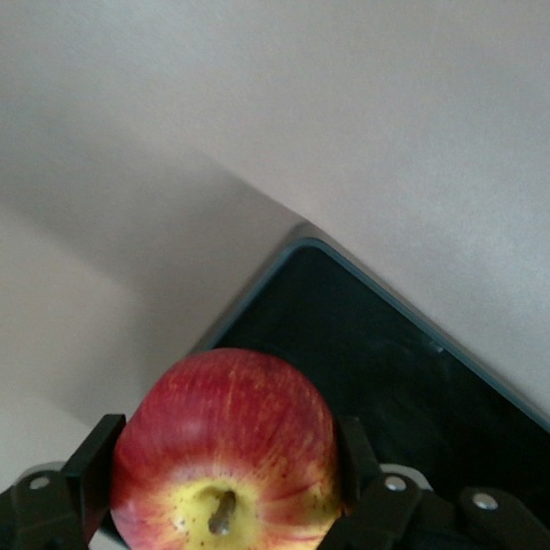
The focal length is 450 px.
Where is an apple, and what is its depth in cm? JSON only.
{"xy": [225, 463], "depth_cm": 11.5}
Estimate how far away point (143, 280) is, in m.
0.34
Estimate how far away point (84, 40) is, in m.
0.29
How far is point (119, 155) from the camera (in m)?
0.31
